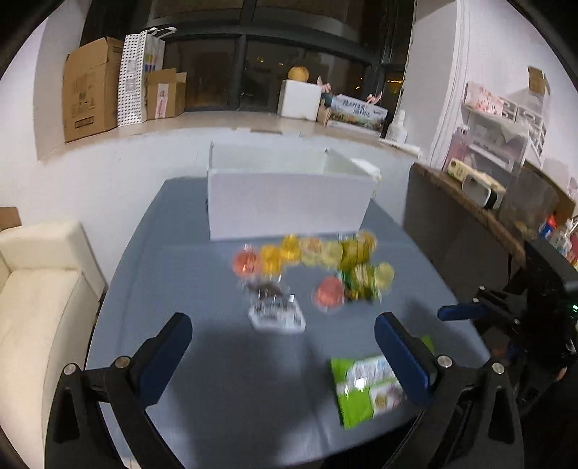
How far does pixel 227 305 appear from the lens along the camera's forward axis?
0.26 m

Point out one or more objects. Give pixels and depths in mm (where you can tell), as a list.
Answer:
- cream sofa (39,289)
- clear silver packet (276,314)
- white box (289,205): 346 mm
- grey-blue table (224,378): 191 mm
- small green packet (357,284): 287 mm

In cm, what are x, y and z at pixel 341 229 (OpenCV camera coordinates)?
(10.8, -4.0, 41.5)

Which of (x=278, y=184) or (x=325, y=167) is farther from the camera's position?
(x=325, y=167)

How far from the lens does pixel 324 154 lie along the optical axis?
51.1 centimetres

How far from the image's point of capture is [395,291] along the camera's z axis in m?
0.32

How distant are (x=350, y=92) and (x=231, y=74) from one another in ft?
2.12

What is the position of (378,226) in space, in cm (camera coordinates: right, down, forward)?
(21.5, -5.5, 47.6)

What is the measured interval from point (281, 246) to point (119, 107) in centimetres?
83.9

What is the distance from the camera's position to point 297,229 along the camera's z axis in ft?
1.26

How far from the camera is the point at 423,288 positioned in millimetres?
335

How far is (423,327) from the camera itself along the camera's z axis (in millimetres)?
269

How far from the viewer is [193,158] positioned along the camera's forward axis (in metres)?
0.54

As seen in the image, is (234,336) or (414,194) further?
(414,194)

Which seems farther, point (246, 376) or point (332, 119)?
point (332, 119)

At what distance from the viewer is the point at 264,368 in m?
0.21

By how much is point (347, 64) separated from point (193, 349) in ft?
4.48

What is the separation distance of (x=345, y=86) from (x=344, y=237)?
105.3cm
